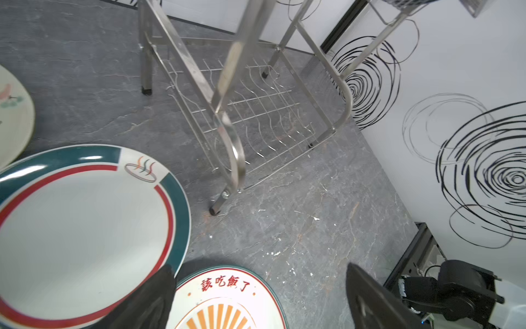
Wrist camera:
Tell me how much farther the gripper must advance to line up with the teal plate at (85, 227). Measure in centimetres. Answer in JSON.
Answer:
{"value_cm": 10.2}
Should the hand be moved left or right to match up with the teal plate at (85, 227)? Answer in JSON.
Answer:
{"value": "left"}
